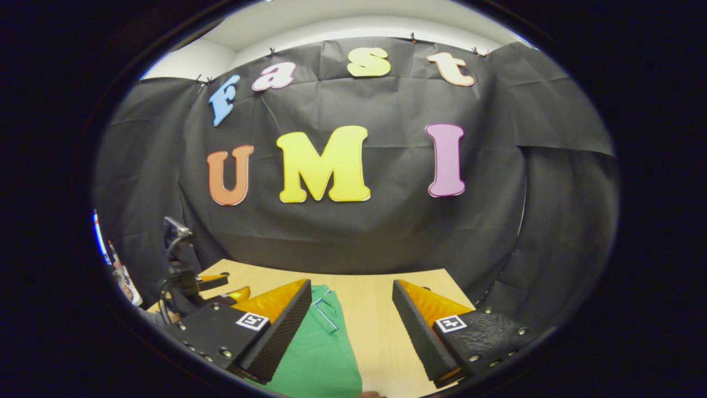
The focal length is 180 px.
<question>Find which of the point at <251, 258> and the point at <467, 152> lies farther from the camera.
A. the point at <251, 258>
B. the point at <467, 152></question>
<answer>A. the point at <251, 258></answer>
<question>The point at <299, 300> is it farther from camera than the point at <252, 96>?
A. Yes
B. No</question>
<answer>B. No</answer>
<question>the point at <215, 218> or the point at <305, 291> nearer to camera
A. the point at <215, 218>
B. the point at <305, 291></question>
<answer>B. the point at <305, 291></answer>
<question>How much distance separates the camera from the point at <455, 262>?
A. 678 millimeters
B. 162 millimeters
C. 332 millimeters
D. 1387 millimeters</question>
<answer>A. 678 millimeters</answer>
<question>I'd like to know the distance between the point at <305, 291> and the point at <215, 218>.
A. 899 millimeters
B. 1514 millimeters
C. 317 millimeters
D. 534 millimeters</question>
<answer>A. 899 millimeters</answer>
